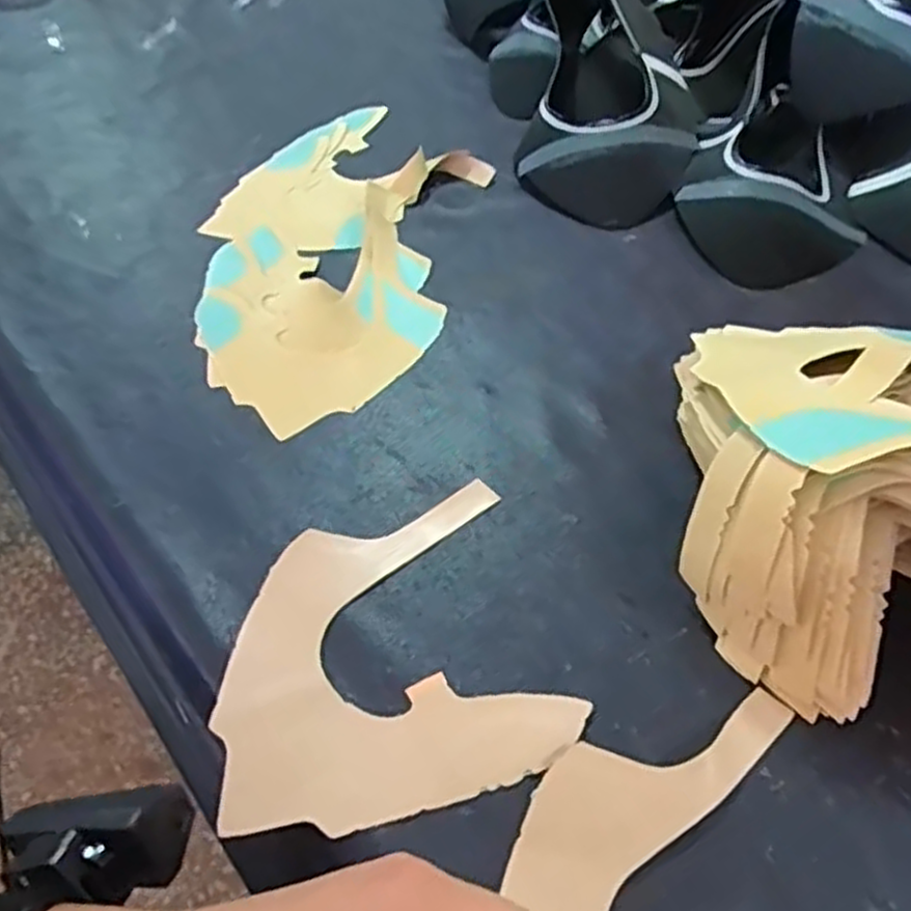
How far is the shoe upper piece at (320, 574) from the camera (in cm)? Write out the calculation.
Edge pixels: (216, 820), (591, 710)
Physical span ≈ 18.8 cm
Span in the image = √((591 - 216)² + (820 - 710)²) = 391 px
Focal length ≈ 780 px
Distance from the camera = focal length · physical span / span in the image = 780 · 18.8 / 391 = 37.5 cm
